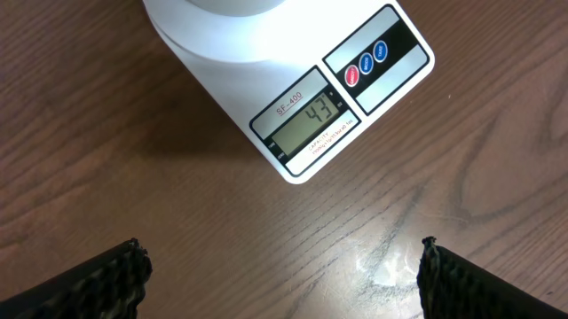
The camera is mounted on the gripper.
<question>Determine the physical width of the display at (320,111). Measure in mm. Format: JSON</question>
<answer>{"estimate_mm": 19}</answer>
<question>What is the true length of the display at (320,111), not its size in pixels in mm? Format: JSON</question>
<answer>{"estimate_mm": 51}</answer>
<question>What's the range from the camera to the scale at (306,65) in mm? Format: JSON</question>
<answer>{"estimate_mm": 213}</answer>
